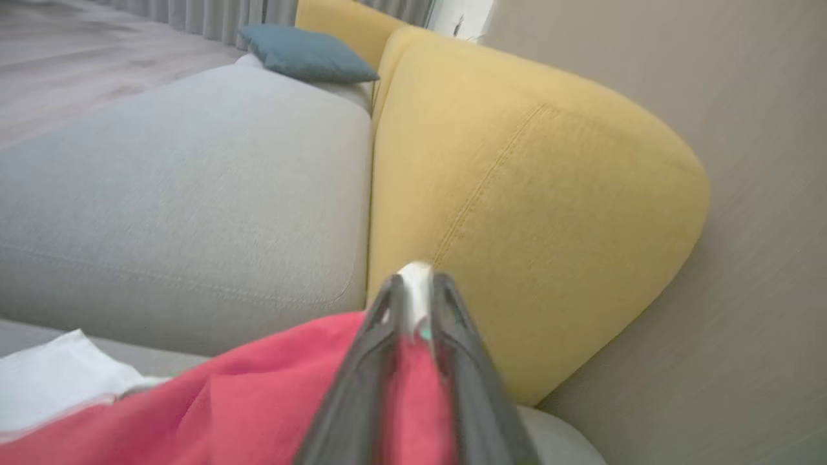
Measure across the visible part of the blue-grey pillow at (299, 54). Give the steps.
Actual size ≈ 50.1 cm
Opposite edges: (248, 43), (373, 70)
Size in the image = √((373 − 248)² + (70 − 43)²) = 128 px
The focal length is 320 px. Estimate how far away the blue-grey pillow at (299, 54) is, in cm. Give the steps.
Distance from the camera = focal length × actual size / size in the image = 320 × 50.1 / 128 = 125.2 cm
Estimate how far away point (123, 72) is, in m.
1.565
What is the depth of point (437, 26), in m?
2.306
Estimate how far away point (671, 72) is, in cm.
45.5
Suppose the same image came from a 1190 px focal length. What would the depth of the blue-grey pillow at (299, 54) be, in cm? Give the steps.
Distance from the camera = focal length × actual size / size in the image = 1190 × 50.1 / 128 = 465.8 cm
